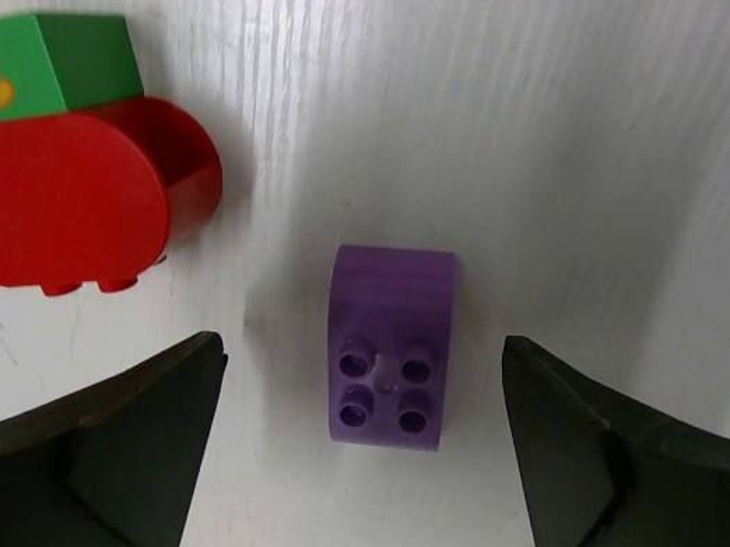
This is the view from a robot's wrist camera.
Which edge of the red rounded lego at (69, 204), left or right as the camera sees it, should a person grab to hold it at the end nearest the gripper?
right

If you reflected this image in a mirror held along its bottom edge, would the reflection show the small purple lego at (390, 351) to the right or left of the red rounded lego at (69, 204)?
right

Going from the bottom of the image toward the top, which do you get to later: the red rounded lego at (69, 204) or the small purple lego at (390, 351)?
the red rounded lego

